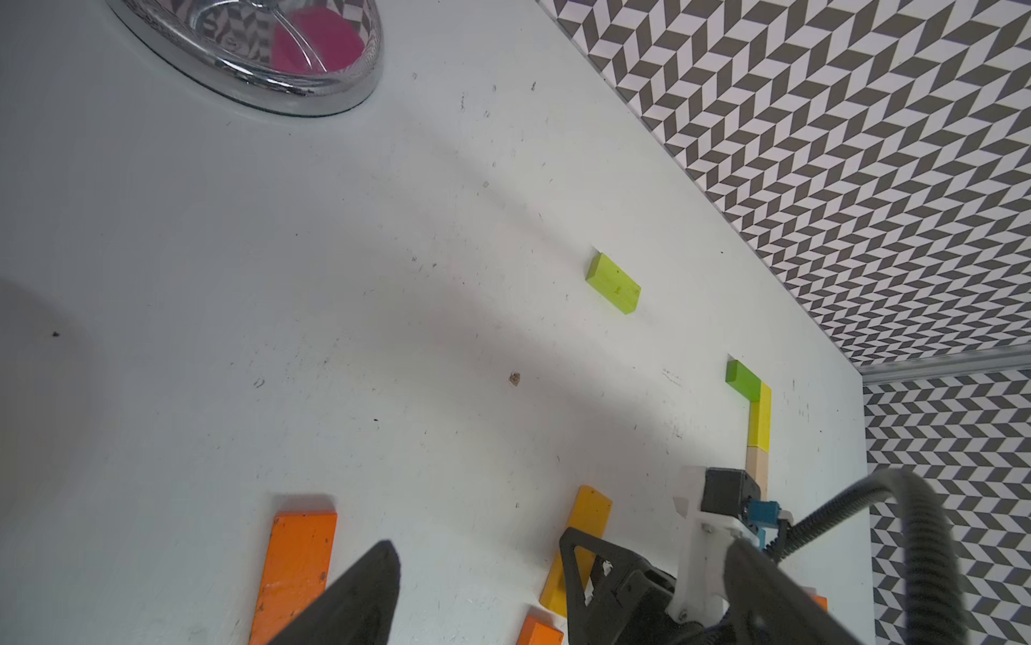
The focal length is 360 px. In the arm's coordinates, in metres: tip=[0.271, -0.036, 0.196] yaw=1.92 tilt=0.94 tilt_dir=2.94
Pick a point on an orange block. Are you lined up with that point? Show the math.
Orange block: at (295, 572)
Spot straight below the gripper: (384, 492)
Error right in the image ≈ -0.043 m
Error up in the image ≈ -0.033 m
Image right, in the arm's axes = (cos(yaw), sin(yaw)) = (cos(1.92), sin(1.92)) = (-0.342, 0.940)
Image up, in the arm's axes = (-sin(yaw), cos(yaw)) = (-0.940, -0.342)
Move = error right × image right + error up × image up = -0.043 × (-0.342, 0.940) + (-0.033) × (-0.940, -0.342) = (0.046, -0.029) m
Goal = tip + move = (0.271, -0.036) + (0.046, -0.029) = (0.317, -0.065) m
Length of the move = √(0.046² + (-0.029)²) = 0.054 m
Lined up (within 0.02 m)? 0.054 ≥ 0.02, so no
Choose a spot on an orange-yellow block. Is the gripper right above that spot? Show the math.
Orange-yellow block: at (588, 518)
Spot straight below the gripper: (384, 492)
Error right in the image ≈ 0.166 m
Error up in the image ≈ -0.025 m
Image right, in the arm's axes = (cos(yaw), sin(yaw)) = (cos(1.92), sin(1.92)) = (-0.342, 0.940)
Image up, in the arm's axes = (-sin(yaw), cos(yaw)) = (-0.940, -0.342)
Move = error right × image right + error up × image up = 0.166 × (-0.342, 0.940) + (-0.025) × (-0.940, -0.342) = (-0.033, 0.165) m
Goal = tip + move = (0.271, -0.036) + (-0.033, 0.165) = (0.238, 0.129) m
Length of the move = √((-0.033)² + 0.165²) = 0.168 m
Lined up (within 0.02 m)? 0.168 ≥ 0.02, so no
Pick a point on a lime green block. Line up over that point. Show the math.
Lime green block: at (607, 278)
Spot straight below the gripper: (384, 492)
Error right in the image ≈ 0.188 m
Error up in the image ≈ 0.184 m
Image right, in the arm's axes = (cos(yaw), sin(yaw)) = (cos(1.92), sin(1.92)) = (-0.342, 0.940)
Image up, in the arm's axes = (-sin(yaw), cos(yaw)) = (-0.940, -0.342)
Move = error right × image right + error up × image up = 0.188 × (-0.342, 0.940) + 0.184 × (-0.940, -0.342) = (-0.237, 0.114) m
Goal = tip + move = (0.271, -0.036) + (-0.237, 0.114) = (0.034, 0.078) m
Length of the move = √((-0.237)² + 0.114²) = 0.263 m
Lined up already (within 0.02 m)? 0.263 ≥ 0.02, so no
